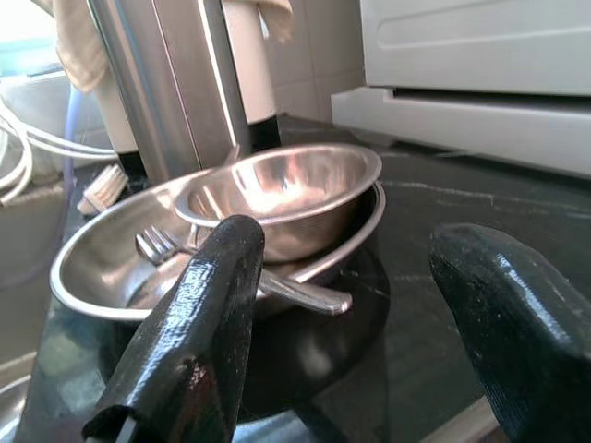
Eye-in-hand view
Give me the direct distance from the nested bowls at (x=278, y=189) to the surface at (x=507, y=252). 19.6 cm
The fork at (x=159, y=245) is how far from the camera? 25.3 cm
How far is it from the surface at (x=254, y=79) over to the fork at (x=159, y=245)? 27.7 cm
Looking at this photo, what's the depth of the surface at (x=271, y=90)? 49.0 cm
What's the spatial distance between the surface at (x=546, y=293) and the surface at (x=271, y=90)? 47.1 cm
